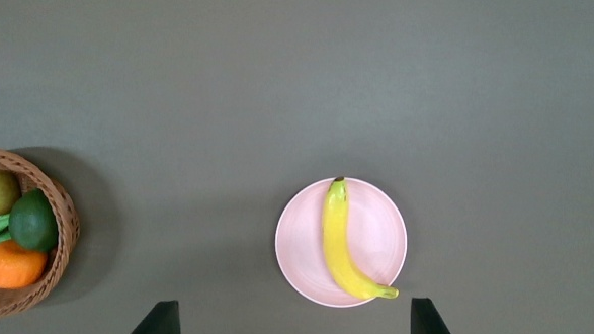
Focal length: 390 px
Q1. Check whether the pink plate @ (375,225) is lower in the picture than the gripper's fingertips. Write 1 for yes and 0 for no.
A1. 0.

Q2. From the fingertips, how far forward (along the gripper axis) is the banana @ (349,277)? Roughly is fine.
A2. Counting only the direction the gripper points, the banana @ (349,277) is ahead of the jaw tips by 40cm.

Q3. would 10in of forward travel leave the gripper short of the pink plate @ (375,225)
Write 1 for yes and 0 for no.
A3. 1

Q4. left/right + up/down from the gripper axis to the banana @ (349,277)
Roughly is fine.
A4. To line the gripper up with the banana @ (349,277) in its own frame, it should move 6cm right and 16cm down.

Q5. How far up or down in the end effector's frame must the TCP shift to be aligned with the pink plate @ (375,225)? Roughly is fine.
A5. The up/down move of the end effector in its own frame that lines it up with the pink plate @ (375,225) is 9cm down.

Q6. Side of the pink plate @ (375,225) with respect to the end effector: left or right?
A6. From the hand's current position, the pink plate @ (375,225) is to the right.

